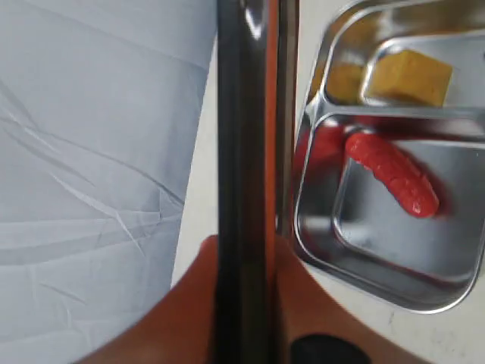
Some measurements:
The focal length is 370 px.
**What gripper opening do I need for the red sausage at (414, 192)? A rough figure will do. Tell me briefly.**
Measured across, the red sausage at (414, 192) comes to 1 inch.

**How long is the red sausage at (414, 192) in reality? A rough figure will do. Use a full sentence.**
The object referred to as the red sausage at (414, 192) is roughly 4 inches long.

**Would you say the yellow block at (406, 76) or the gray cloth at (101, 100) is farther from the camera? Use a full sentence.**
Comparing the yellow block at (406, 76) with the gray cloth at (101, 100), the object at greater depth is the gray cloth.

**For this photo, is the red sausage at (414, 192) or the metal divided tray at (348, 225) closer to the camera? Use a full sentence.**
In this photo, of the red sausage at (414, 192) and the metal divided tray at (348, 225), the one closer to the camera is the red sausage.

